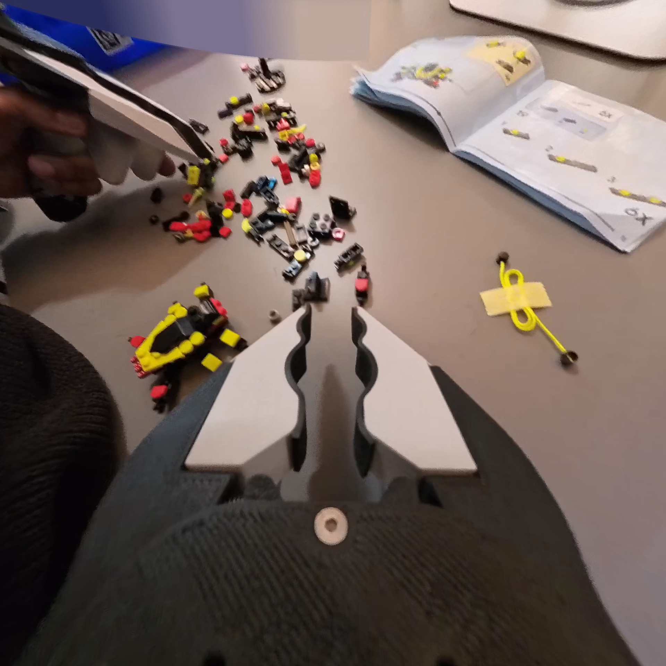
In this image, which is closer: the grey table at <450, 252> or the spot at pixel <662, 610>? That's the spot at pixel <662, 610>.
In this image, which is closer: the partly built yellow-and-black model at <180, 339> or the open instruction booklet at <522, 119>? That's the partly built yellow-and-black model.
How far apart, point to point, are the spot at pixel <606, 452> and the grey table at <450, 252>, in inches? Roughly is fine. The distance is about 5 inches.
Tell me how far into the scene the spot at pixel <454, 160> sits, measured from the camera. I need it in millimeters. I'd estimate 213 millimeters.
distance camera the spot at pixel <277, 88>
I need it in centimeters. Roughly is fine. 29 centimeters or so.
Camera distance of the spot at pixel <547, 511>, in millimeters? Somewhere near 56 millimeters.
